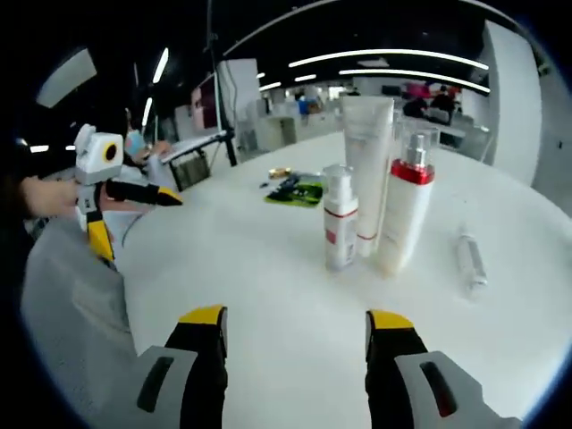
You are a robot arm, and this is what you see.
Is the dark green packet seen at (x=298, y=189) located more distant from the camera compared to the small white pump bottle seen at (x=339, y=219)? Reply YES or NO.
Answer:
YES
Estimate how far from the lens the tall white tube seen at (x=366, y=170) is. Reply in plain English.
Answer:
I'd estimate 169 mm.
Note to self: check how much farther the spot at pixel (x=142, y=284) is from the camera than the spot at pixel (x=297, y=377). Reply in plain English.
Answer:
The spot at pixel (x=142, y=284) sits 98 mm further back.
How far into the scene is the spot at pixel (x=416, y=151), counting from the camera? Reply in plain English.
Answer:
Depth: 127 mm.
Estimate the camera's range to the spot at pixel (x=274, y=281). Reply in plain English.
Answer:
I'd say 218 mm.
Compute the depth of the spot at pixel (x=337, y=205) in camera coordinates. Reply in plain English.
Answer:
I'd say 168 mm.
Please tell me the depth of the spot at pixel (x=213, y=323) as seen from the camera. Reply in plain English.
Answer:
84 mm from the camera.
